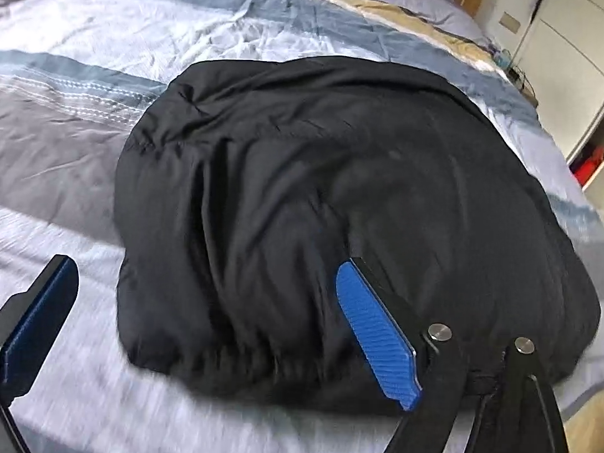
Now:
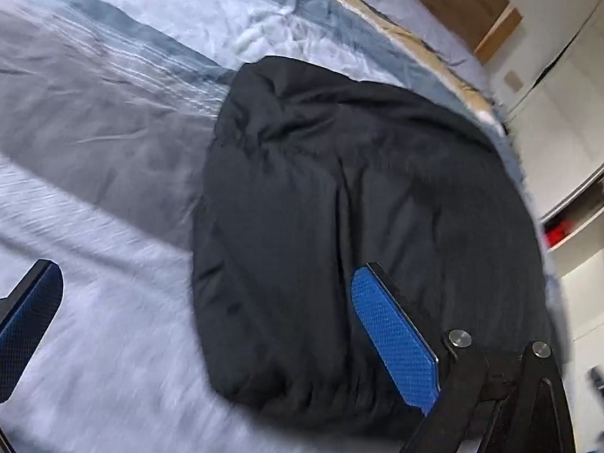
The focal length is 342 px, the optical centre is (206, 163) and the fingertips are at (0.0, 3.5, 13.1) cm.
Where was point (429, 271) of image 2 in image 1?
[312, 225]
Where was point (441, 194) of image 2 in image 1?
[352, 148]
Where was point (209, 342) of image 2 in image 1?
[120, 319]
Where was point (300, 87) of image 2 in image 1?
[218, 86]
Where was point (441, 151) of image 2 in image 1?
[356, 106]
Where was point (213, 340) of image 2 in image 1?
[122, 317]
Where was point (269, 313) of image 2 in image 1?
[158, 289]
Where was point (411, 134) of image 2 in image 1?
[324, 98]
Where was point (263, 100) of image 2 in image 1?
[174, 107]
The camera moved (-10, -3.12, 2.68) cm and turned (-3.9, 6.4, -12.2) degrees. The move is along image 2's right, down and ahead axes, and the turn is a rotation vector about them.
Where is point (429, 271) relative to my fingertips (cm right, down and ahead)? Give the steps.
Same point in image 1: (312, 225)
Lens distortion: too large to triangulate
Depth by eye ≈ 17.1 cm
Right of the camera ≈ 13.8 cm
Down from the camera ≈ 6.7 cm
From the fingertips = (right, down, depth) - fingertips = (13.8, 6.7, 17.1) - (0.0, 3.5, 13.1) = (13.8, 3.2, 4.0) cm
Between the fingers? no
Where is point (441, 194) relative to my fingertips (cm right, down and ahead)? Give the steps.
Same point in image 1: (352, 148)
Lens distortion: too large to triangulate
Depth by eye ≈ 22.0 cm
Right of the camera ≈ 18.3 cm
Down from the camera ≈ 2.4 cm
From the fingertips = (right, down, depth) - fingertips = (18.3, 2.4, 22.0) - (0.0, 3.5, 13.1) = (18.3, -1.1, 8.9) cm
Between the fingers? no
